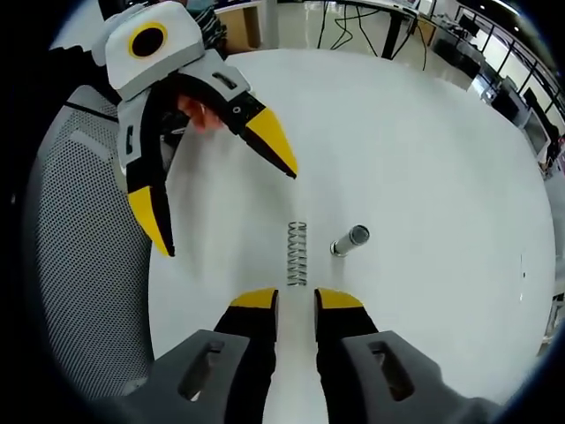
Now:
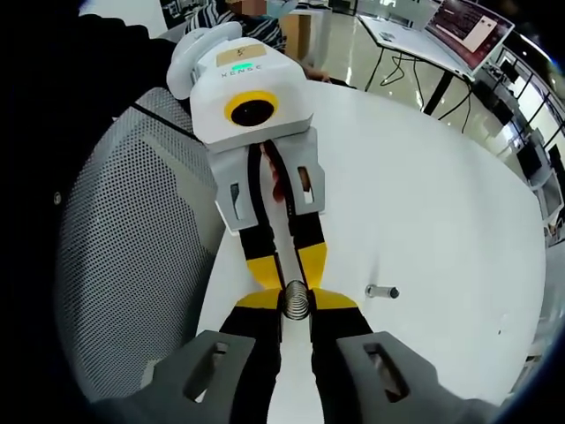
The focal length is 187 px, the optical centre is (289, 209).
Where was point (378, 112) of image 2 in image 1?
[317, 61]
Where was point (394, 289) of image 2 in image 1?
[357, 227]
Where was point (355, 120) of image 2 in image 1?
[290, 71]
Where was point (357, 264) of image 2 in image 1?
[309, 215]
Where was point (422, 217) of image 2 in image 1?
[390, 147]
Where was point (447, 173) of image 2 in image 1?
[411, 103]
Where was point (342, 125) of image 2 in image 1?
[276, 78]
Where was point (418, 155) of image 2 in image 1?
[371, 89]
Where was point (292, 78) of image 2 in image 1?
moved
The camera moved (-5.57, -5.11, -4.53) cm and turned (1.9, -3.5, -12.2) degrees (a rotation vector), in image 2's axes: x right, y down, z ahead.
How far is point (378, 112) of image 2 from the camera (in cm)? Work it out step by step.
In image 1: (317, 61)
Lens distortion: too large to triangulate
Estimated depth ≈ 31.3 cm
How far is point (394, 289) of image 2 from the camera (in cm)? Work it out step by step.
In image 1: (357, 227)
Lens distortion: too large to triangulate
Estimated depth ≈ 14.3 cm
